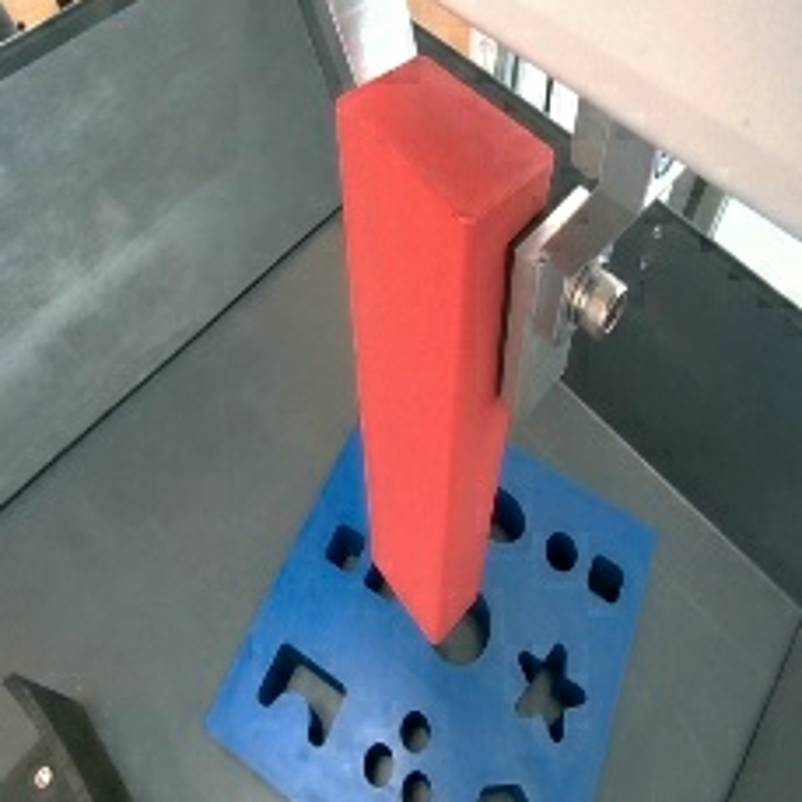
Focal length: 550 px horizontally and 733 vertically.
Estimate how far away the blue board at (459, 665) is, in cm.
34.5
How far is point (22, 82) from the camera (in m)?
0.441
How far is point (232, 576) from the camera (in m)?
0.429
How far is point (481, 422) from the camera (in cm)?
14.6
